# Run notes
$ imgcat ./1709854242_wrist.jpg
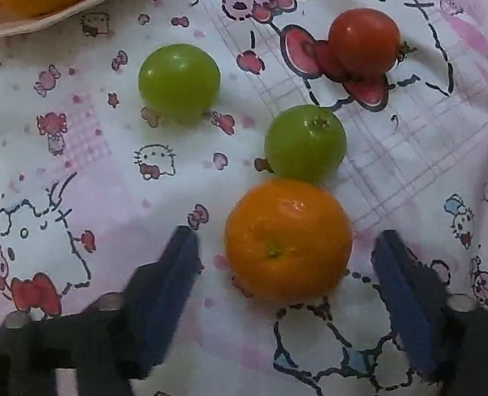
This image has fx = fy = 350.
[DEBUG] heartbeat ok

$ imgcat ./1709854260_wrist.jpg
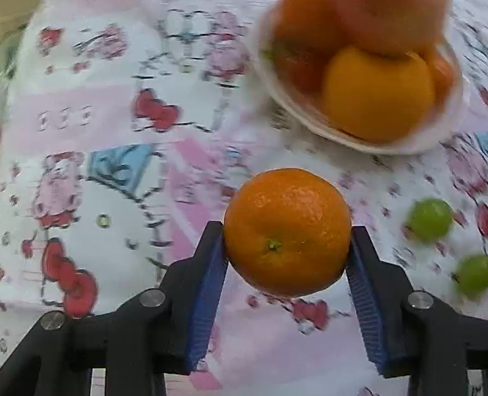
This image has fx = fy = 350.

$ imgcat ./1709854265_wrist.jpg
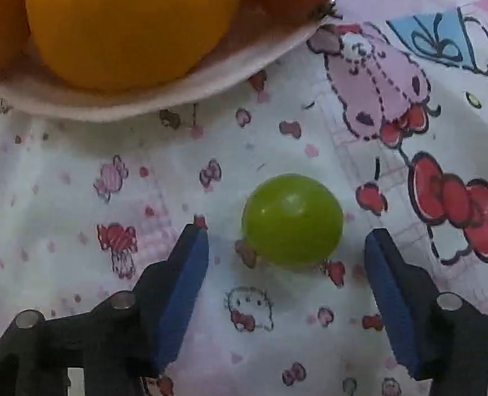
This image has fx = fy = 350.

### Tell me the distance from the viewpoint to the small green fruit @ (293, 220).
0.105 m

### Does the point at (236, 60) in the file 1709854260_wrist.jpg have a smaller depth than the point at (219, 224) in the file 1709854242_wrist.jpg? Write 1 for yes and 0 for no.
0

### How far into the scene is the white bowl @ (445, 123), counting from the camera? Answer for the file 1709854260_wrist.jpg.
0.244 m

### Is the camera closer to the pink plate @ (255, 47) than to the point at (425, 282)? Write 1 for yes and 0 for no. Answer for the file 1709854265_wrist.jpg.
0

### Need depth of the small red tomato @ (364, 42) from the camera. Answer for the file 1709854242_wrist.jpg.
0.132 m

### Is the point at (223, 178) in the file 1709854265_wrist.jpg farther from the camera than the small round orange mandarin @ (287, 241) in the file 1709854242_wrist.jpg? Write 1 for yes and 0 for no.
1

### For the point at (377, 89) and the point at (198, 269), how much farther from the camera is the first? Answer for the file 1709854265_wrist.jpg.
0.021 m

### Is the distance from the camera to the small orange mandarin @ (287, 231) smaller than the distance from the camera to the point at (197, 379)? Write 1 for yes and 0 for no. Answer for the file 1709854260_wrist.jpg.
1

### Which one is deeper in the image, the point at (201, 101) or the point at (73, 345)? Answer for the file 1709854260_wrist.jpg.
The point at (201, 101)

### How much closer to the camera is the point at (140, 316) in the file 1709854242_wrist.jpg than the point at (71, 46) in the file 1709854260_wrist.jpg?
0.189 m

